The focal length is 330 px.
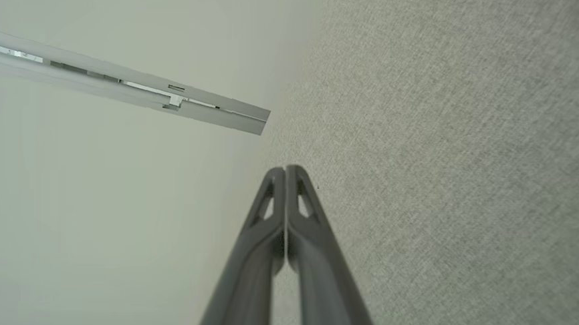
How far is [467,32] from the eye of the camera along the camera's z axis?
16.8 centimetres

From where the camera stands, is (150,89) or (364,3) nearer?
(364,3)

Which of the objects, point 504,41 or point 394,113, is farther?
point 394,113

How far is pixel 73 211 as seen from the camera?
84.5 cm

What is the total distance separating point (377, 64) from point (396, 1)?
46mm

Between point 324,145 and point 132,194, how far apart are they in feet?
2.432

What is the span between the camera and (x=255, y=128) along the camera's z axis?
81.6 centimetres

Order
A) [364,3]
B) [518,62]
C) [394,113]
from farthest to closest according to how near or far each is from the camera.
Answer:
[364,3], [394,113], [518,62]

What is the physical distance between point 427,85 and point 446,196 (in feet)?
0.209

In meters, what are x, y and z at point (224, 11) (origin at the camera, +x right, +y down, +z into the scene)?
(-0.134, -0.313, 0.662)

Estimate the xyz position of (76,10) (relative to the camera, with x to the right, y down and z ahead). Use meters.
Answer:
(-0.421, -0.301, 0.611)

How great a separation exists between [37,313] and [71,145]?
2.142 ft

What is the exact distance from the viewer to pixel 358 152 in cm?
22.6

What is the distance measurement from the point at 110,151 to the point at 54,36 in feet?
0.913

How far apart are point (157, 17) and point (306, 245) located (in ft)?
2.320

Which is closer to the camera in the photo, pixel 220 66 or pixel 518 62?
pixel 518 62

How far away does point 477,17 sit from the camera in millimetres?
164

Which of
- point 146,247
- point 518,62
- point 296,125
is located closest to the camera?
point 518,62

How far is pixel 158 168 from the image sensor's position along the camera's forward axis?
2.710 feet

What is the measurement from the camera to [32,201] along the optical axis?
808 millimetres

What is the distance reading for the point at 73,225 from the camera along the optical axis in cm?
86.9

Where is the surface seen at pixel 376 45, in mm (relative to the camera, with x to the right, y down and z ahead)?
(62, -85, 237)

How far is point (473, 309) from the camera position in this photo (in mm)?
139
